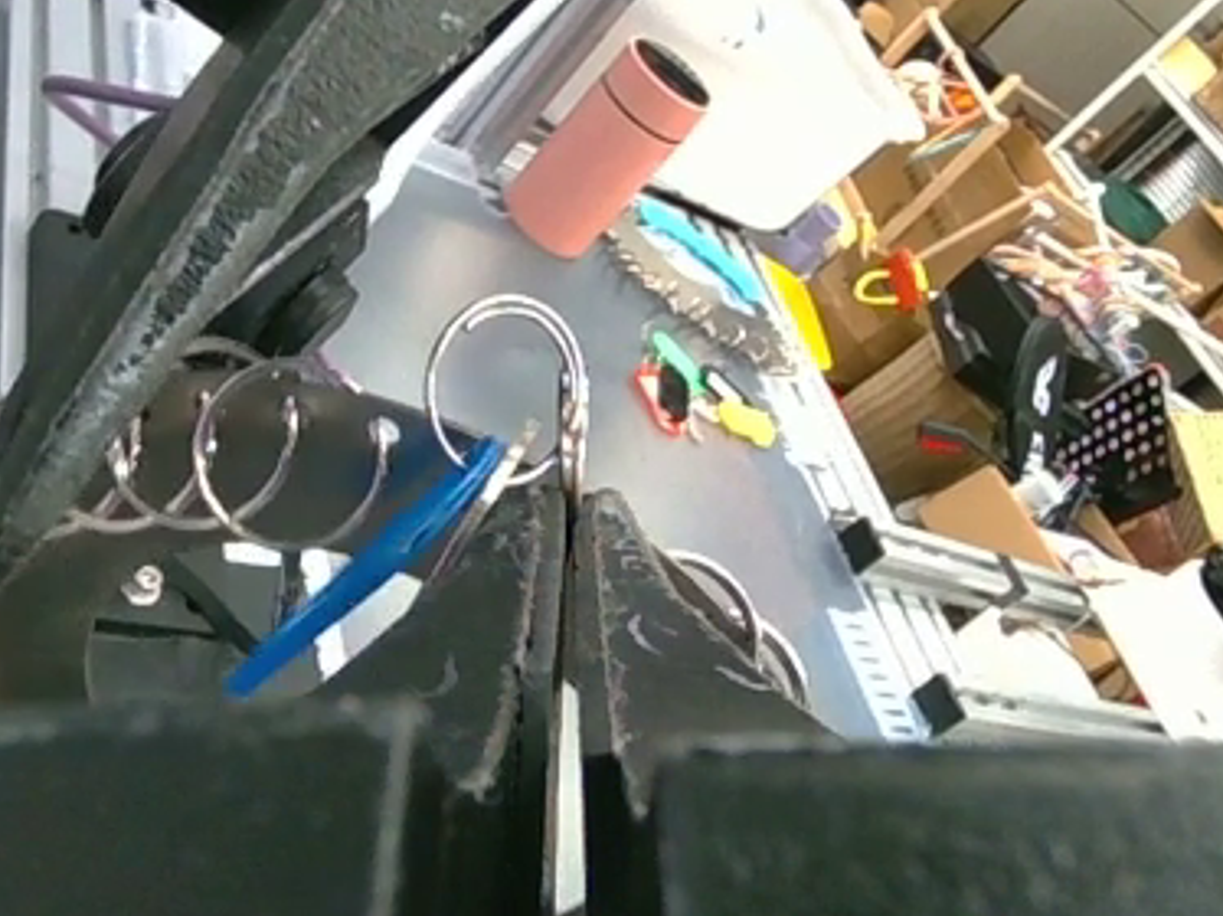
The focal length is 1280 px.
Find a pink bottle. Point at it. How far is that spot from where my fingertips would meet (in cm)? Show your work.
Where the fingertips would meet: at (576, 521), depth ≈ 14.9 cm
Pink bottle: at (642, 106), depth ≈ 74.9 cm
Forward = object depth − fingertip depth = 74.9 − 14.9 = 60.0 cm
Right of the fingertips ≈ 3.1 cm
Down from the fingertips ≈ -16.5 cm
Straight-line distance = √(forward² + right² + down²) = √(60.0² + 3.1² + (-16.5)²) = 62.3 cm
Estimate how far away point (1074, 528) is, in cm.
264.3
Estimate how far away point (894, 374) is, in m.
2.78
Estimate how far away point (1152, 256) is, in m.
3.73
